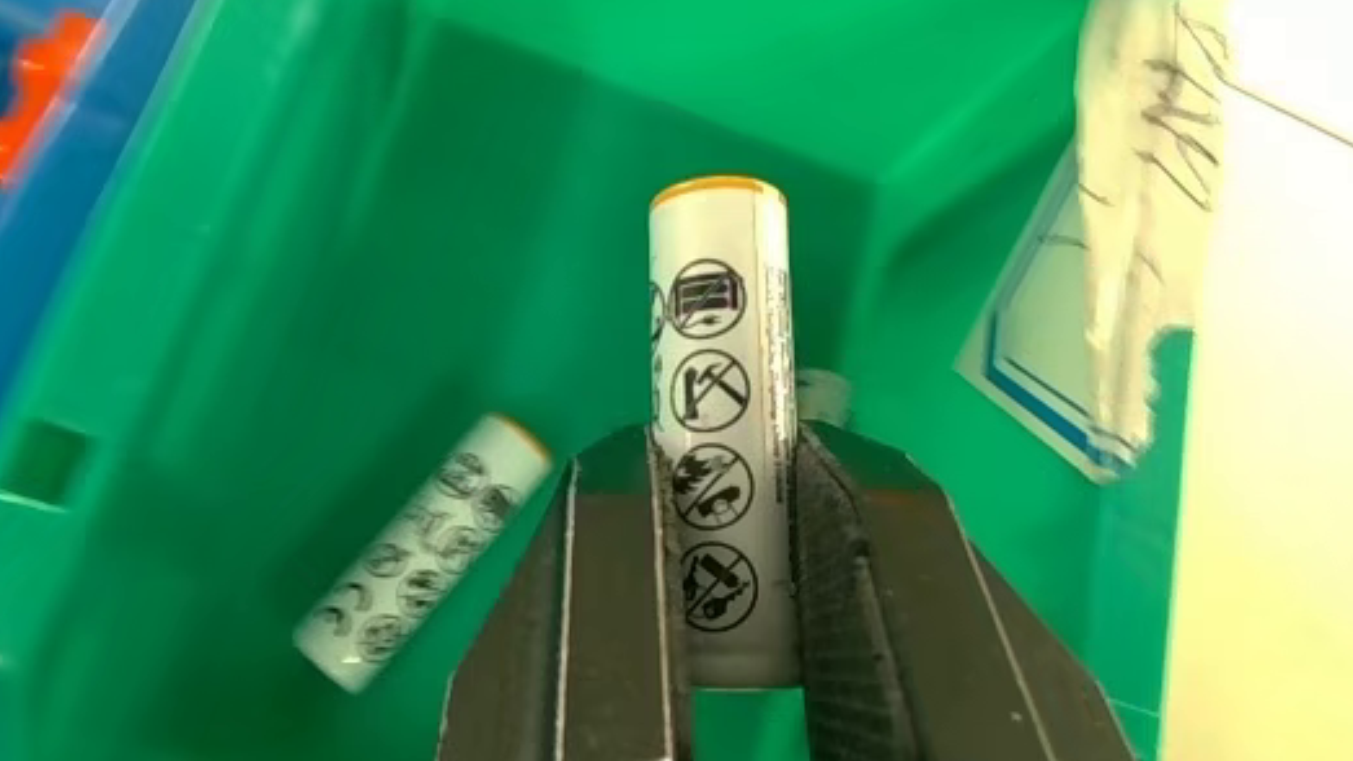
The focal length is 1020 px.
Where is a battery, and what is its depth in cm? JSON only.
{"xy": [728, 433], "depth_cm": 9.2}
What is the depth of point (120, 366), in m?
0.095
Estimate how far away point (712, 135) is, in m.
0.214
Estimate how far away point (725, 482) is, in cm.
9.0
